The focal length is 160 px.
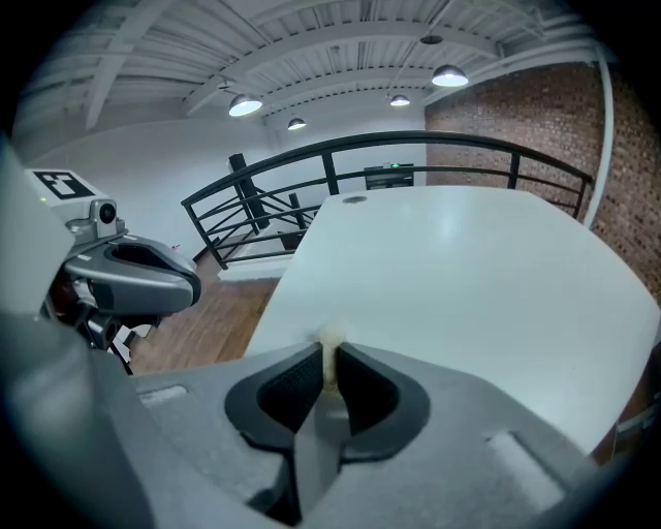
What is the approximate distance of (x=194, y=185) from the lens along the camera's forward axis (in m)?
2.196

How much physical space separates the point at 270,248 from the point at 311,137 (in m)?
4.586

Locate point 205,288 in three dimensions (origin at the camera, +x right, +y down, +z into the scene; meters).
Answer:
(-1.541, 0.277, 1.585)

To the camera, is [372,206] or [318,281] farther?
[372,206]

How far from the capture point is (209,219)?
2.629 m

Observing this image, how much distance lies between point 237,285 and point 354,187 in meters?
5.401

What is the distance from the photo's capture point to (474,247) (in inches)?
6.58

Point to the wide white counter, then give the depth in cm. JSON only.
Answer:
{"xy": [454, 270], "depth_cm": 14.7}

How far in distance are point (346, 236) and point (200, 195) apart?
5.136ft

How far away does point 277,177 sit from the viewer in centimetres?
486.8

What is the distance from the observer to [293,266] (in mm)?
214

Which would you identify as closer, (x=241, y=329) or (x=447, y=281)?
(x=447, y=281)

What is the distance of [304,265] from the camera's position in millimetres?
211

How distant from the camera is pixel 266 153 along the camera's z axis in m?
4.430

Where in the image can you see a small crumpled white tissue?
(331, 337)

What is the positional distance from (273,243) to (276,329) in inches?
101.90

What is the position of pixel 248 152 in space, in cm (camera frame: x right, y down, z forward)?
(-237.4, -324.7, 356.1)

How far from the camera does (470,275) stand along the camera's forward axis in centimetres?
13.6

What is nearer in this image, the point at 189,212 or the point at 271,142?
the point at 189,212
